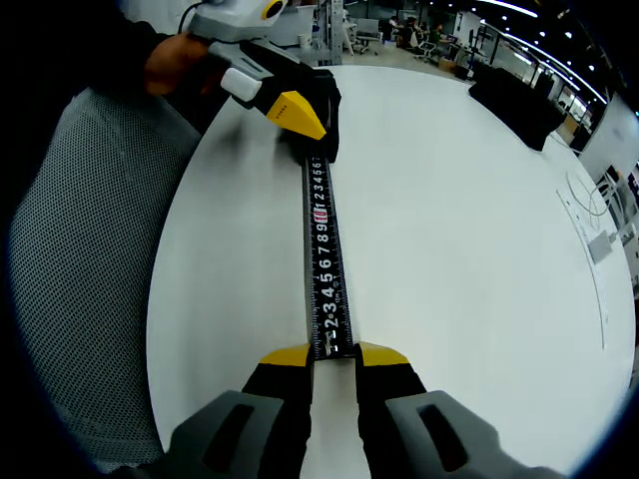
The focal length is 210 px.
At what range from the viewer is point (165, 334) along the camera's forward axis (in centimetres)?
12.5

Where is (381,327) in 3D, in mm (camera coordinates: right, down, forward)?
(35, 54, 129)

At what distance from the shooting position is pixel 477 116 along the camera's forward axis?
280 mm

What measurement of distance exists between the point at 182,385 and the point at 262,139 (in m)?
0.27

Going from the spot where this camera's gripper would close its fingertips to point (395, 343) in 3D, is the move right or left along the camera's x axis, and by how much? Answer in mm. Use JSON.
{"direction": "right", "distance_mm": 40}

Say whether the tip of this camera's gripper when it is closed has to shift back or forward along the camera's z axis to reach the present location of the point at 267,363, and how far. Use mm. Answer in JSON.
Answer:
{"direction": "back", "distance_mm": 45}

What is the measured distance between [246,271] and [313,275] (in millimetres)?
54

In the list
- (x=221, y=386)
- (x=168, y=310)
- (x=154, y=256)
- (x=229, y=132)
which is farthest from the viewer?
(x=229, y=132)

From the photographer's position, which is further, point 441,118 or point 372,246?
point 441,118

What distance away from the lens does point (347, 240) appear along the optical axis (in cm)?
16.0

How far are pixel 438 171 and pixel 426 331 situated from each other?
16.4cm

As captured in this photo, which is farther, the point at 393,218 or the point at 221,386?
the point at 393,218

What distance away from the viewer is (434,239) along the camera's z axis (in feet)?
0.52

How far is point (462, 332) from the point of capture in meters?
0.12

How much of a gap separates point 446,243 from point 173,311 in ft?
0.77

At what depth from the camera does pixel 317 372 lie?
0.383 feet

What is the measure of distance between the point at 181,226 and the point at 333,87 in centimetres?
19.4

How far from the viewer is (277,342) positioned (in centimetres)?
12.6

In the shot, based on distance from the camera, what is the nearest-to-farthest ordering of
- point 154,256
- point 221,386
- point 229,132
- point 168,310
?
point 221,386, point 168,310, point 154,256, point 229,132

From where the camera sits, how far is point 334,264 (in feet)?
0.46

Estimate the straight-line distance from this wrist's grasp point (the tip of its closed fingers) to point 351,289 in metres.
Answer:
0.04

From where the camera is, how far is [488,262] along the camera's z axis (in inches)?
5.75

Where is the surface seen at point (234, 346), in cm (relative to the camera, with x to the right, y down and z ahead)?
(-6.5, 7.0, 12.4)

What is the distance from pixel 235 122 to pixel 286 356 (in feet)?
1.05

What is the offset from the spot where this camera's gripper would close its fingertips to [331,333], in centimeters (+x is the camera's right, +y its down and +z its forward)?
(-0.2, -1.0, -0.9)

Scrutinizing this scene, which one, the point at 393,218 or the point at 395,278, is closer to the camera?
the point at 395,278

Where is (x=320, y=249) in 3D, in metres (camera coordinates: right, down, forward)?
(-0.005, 0.003, 0.143)
